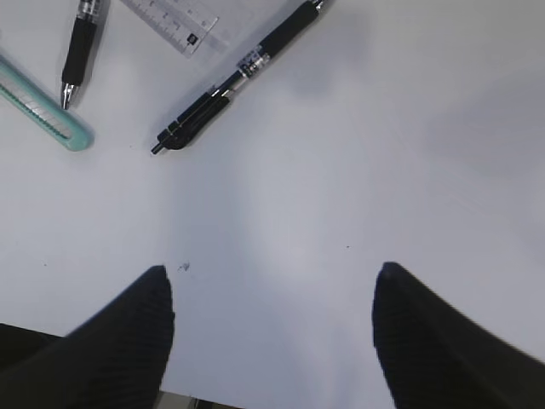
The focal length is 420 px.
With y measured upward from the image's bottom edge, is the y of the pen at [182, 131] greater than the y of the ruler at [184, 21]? no
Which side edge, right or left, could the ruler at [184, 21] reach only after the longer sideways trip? right
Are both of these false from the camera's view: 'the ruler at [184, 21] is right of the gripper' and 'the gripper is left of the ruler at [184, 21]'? yes
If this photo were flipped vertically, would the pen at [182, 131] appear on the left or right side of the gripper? left
